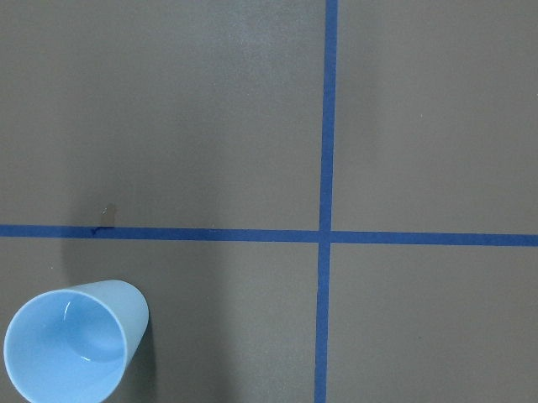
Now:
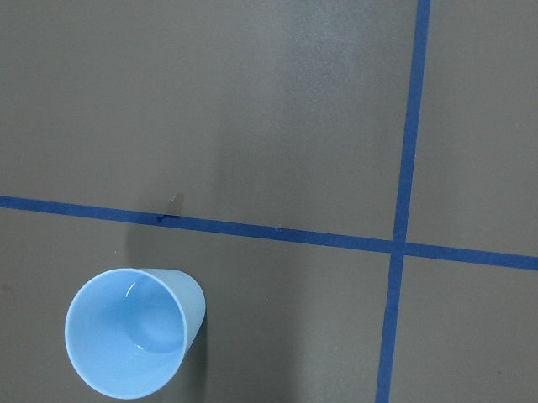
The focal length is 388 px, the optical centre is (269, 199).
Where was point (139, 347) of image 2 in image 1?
[86, 358]
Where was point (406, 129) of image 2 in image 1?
[324, 126]
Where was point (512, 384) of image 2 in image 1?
[431, 346]
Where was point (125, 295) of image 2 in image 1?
[64, 312]
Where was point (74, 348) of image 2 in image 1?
[16, 372]
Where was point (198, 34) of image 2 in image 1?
[113, 41]
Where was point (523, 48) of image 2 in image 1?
[423, 43]
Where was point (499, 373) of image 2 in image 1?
[420, 338]
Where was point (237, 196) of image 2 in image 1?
[169, 201]
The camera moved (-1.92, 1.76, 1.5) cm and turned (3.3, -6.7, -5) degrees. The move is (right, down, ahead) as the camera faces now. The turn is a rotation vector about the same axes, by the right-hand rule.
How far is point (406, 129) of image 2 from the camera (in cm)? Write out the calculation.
Match in image 1: (324, 126)
Lens distortion: small
Corrected for the turn = (324, 126) rotated by (-3.3, 6.7, 5) degrees = (376, 155)
Parallax in x = 376 - 406 = -30 px
Pixels from centre = 376 - 269 = 107 px
Depth = (focal length * move right - pixels from centre * move ahead) / parallax = (388 * (-1.92) - 107 * 1.5) / (-30) = (-744.96 - 160.5) / (-30) = -905.46 / (-30) = 30.2 cm
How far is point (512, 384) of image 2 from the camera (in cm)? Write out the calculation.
Match in image 1: (431, 346)
Lens distortion: small
Corrected for the turn = (431, 346) rotated by (-3.3, 6.7, 5) degrees = (476, 399)
Parallax in x = 476 - 512 = -36 px
Pixels from centre = 476 - 269 = 207 px
Depth = (focal length * move right - pixels from centre * move ahead) / parallax = (388 * (-1.92) - 207 * 1.5) / (-36) = (-744.96 - 310.5) / (-36) = -1055.46 / (-36) = 29.3 cm
